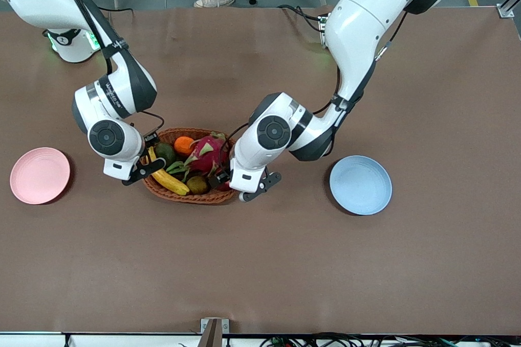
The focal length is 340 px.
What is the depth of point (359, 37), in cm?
63.4
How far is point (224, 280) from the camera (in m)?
1.010
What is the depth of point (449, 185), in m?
1.102
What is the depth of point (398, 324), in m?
0.957
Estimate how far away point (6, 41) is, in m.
1.335
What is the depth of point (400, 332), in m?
0.950
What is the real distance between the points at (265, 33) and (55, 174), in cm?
93.8
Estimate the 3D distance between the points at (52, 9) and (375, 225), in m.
1.034
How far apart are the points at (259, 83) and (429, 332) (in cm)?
93.9
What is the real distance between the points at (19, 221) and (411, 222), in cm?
124.2
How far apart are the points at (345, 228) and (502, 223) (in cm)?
48.4
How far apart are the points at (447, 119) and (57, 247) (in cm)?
138.1
